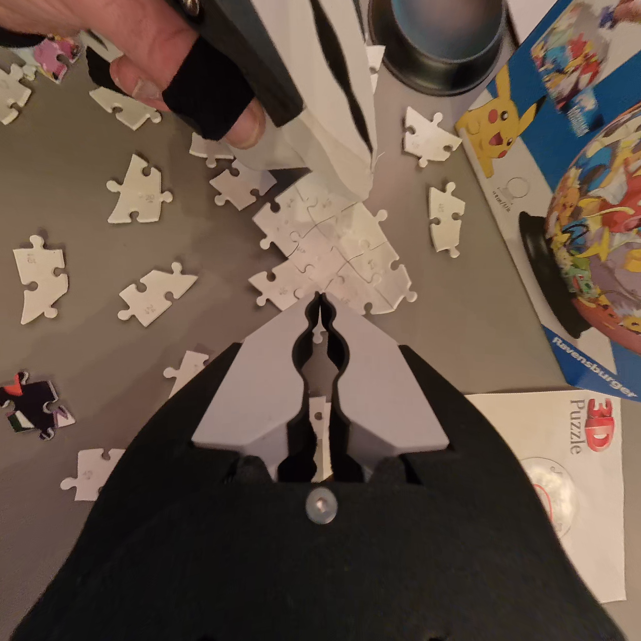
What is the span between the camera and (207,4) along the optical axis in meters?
0.068

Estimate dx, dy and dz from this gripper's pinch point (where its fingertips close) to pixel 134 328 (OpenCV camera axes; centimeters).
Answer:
(-10.8, 2.0, 0.2)

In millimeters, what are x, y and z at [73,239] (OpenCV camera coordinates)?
(-139, -46, 151)

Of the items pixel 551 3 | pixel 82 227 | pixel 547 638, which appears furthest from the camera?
pixel 551 3

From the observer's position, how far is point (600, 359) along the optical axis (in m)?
0.155

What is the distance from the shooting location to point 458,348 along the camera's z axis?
0.177 metres

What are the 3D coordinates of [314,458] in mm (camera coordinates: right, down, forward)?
(-4, 85, 166)

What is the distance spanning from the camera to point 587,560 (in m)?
0.186

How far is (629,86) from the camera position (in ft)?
0.326

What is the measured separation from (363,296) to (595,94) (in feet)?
0.412

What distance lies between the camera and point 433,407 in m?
0.073

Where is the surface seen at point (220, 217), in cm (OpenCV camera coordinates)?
(-5.9, -6.1, 16.0)

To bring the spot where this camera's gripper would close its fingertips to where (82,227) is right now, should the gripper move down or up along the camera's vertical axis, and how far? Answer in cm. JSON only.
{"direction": "up", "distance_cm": 3.8}

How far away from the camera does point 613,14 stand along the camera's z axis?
0.095 m

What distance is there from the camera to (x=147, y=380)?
0.155m

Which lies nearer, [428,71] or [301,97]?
[301,97]

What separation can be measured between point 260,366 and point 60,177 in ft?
0.560

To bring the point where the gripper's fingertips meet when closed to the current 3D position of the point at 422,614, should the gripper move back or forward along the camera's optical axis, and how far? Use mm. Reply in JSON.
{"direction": "back", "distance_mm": 114}

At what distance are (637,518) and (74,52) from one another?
1.523 feet

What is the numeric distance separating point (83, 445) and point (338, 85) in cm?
21.8

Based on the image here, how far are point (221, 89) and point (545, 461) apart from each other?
0.891 feet

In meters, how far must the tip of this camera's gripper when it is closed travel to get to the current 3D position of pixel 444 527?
0.119

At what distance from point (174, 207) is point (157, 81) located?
72mm

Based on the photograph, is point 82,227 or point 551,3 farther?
point 551,3

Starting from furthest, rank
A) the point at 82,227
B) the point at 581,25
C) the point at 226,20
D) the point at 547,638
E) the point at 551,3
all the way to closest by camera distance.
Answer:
the point at 551,3
the point at 82,227
the point at 581,25
the point at 226,20
the point at 547,638

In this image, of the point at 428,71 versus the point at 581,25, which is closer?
the point at 581,25

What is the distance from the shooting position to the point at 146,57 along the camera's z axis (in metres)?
0.087
